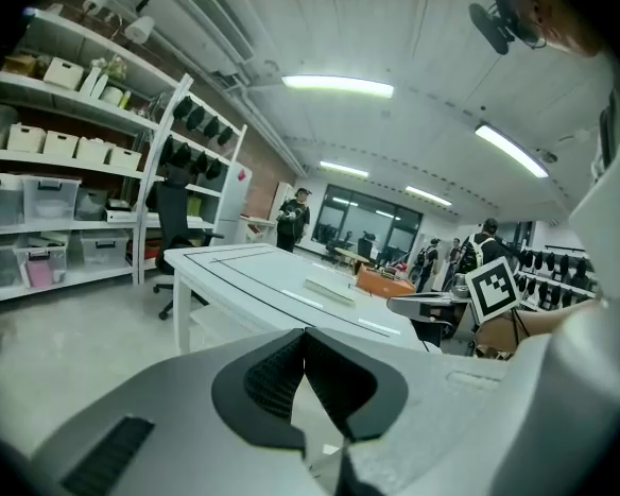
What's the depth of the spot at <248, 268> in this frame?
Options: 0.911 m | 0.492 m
0.492 m
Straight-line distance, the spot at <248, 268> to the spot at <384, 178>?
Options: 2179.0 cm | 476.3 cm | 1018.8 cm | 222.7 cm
476.3 cm
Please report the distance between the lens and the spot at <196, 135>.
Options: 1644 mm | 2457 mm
1644 mm
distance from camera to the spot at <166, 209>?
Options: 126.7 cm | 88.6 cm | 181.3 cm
88.6 cm
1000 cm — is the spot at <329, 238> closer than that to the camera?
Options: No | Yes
Yes
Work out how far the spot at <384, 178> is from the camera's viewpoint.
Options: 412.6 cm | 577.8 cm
412.6 cm
